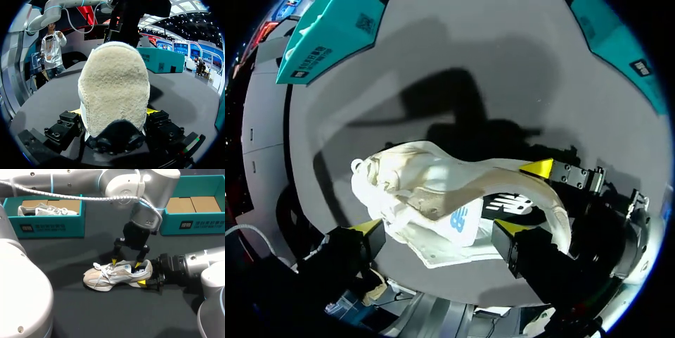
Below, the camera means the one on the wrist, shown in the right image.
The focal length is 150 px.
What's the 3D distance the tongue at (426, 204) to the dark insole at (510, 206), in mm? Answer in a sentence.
That's roughly 97 millimetres.
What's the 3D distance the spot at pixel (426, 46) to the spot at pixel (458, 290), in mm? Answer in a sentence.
That's roughly 504 millimetres.
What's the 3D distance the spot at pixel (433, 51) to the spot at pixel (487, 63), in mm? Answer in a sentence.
That's roughly 82 millimetres.
